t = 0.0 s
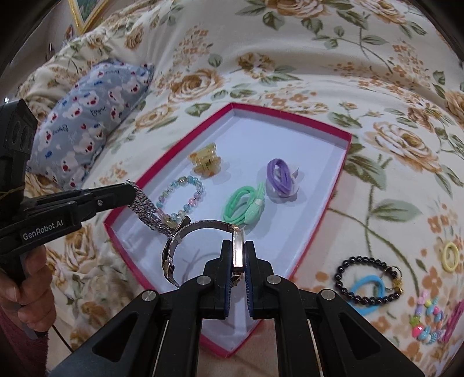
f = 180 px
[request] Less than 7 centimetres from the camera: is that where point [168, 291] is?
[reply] No.
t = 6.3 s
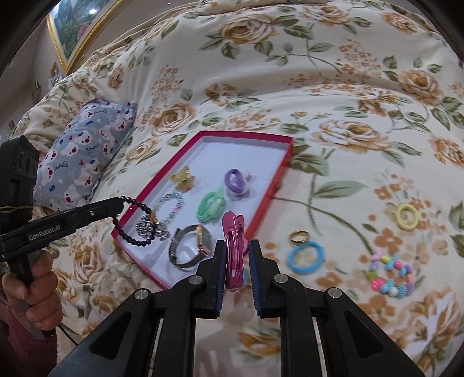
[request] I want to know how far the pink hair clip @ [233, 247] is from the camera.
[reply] 12.2 centimetres.
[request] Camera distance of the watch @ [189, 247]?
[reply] 22.8 centimetres.
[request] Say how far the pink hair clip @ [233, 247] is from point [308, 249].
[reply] 10.1 centimetres.
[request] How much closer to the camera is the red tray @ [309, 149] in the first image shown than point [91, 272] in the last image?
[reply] 5.3 centimetres.
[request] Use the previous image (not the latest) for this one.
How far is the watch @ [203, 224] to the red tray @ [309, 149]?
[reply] 17.4 centimetres.
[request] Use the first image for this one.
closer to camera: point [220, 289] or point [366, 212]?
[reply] Point [220, 289].
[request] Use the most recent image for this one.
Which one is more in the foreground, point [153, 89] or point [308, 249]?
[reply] Point [308, 249].
